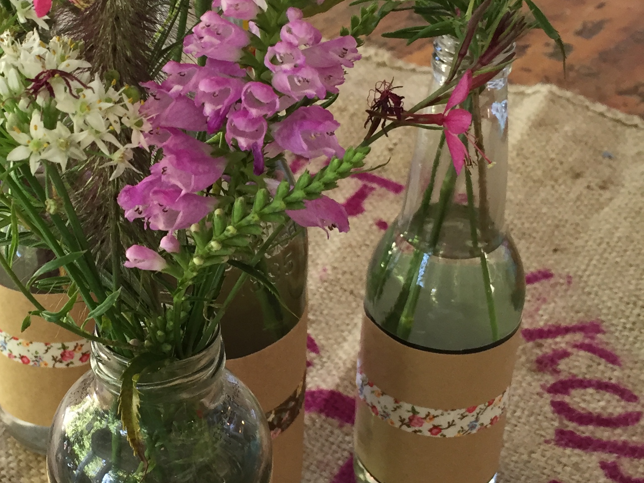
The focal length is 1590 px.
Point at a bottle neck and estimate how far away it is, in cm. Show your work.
Pixel: (469, 186)
Edge pixels: (447, 255), (456, 42)
Apparent span = √((456 - 447)² + (255 - 42)²) = 213 px
Real span ≈ 7.7 cm
Distance = focal length × real span / apparent span = 1590 × 7.7 / 213 = 57.5 cm
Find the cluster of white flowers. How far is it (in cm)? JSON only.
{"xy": [46, 107], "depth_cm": 41.9}
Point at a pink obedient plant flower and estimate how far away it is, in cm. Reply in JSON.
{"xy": [240, 110], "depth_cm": 40.0}
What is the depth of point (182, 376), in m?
0.47
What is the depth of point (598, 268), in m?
0.78
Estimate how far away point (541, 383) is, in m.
0.71
